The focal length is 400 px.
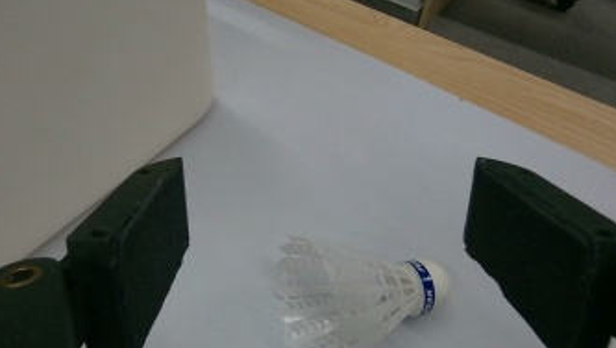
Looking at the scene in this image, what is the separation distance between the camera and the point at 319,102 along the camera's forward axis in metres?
0.29

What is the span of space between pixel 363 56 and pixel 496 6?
1.51 metres

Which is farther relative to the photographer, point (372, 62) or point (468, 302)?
point (372, 62)

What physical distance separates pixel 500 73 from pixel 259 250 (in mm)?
273

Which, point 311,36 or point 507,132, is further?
point 311,36

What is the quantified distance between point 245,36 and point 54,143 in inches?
7.94

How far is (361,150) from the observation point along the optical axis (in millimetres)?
269

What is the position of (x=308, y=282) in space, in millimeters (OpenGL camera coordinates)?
(0, -56, -213)

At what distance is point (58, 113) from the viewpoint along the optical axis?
0.17m

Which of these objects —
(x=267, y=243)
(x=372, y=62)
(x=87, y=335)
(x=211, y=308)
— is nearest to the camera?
(x=87, y=335)

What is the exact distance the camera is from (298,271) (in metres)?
0.22

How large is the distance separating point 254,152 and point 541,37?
153.6 cm

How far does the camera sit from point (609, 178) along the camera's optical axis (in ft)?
0.87

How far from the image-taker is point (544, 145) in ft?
0.92

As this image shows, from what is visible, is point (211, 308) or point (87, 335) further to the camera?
point (211, 308)

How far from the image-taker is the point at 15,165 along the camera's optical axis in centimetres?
16.8

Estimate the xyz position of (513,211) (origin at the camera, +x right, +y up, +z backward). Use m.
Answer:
(0.040, -0.007, -0.081)

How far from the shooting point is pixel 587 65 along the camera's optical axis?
1353 mm

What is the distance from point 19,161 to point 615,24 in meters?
1.92

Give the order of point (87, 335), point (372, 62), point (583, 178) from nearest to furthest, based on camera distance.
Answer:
point (87, 335), point (583, 178), point (372, 62)

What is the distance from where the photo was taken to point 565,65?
4.423ft

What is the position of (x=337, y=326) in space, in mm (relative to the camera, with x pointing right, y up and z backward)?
(14, -74, -200)

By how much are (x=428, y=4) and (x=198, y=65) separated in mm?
1317
